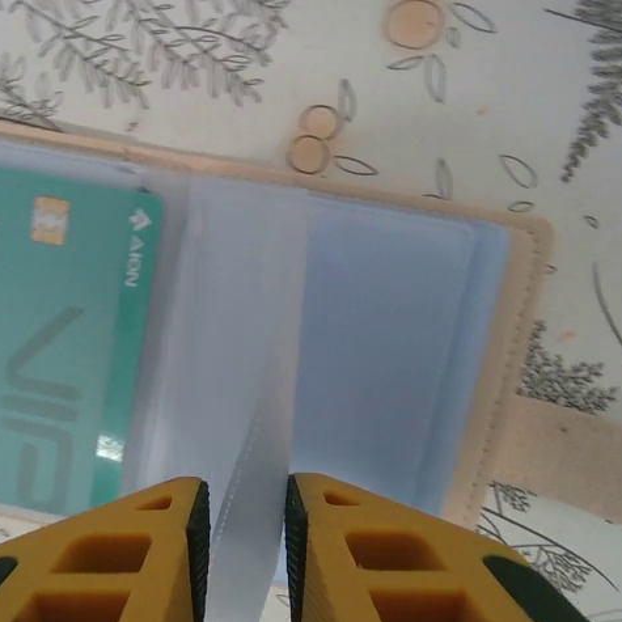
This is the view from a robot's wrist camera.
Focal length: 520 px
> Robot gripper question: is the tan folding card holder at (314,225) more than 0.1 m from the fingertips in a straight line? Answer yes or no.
no
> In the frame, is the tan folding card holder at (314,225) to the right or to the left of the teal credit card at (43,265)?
right
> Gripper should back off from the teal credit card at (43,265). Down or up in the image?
down
